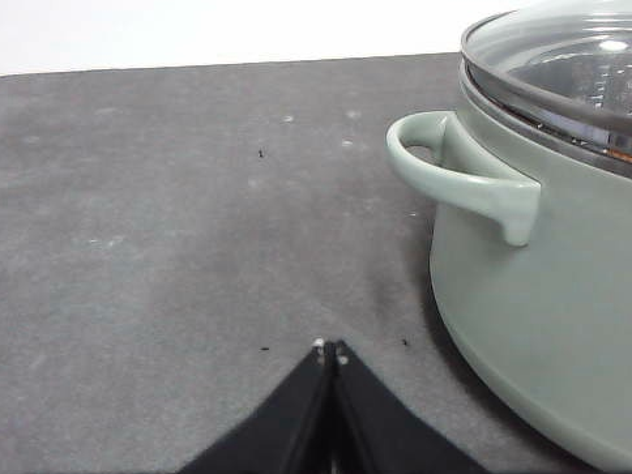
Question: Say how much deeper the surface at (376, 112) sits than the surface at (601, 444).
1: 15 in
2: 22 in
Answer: 1

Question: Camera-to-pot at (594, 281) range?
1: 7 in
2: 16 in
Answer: 1

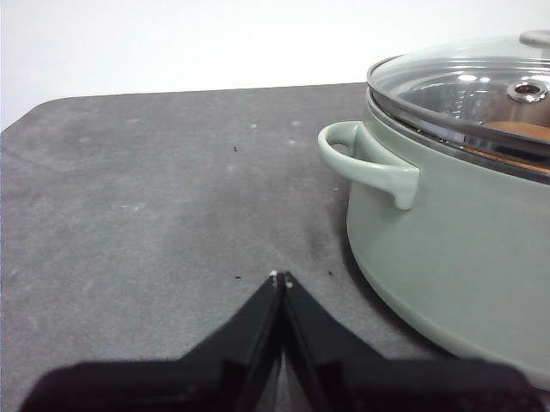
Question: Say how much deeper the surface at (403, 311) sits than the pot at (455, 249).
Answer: 2 in.

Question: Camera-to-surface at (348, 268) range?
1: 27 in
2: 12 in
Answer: 2

